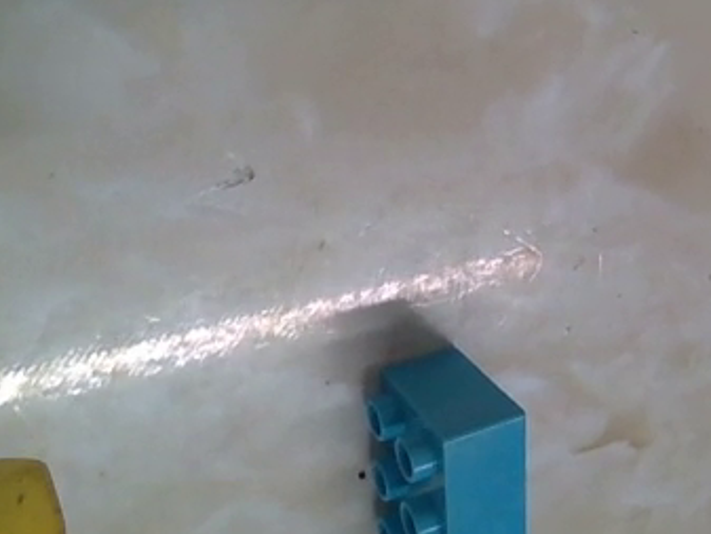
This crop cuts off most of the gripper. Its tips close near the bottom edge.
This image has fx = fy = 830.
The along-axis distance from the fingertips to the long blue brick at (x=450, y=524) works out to 5.3 cm.
